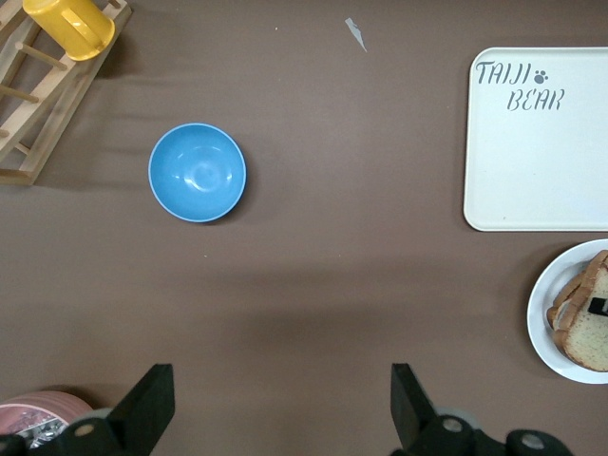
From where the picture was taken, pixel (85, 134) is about 21.7 inches away.
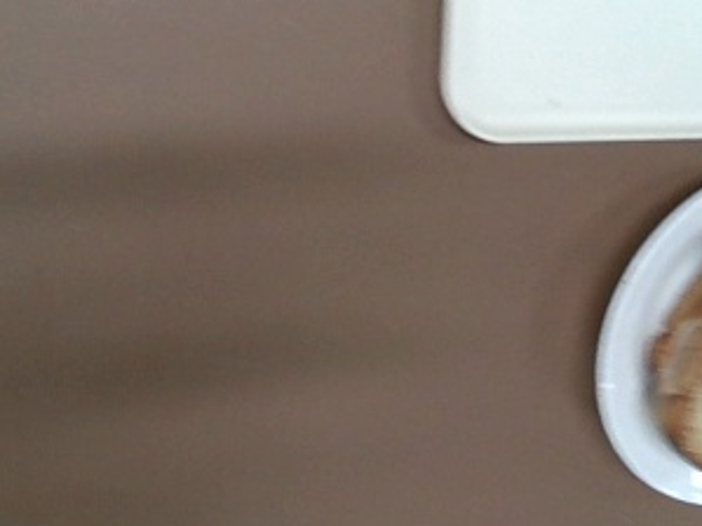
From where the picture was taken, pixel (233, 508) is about 20.3 inches away.
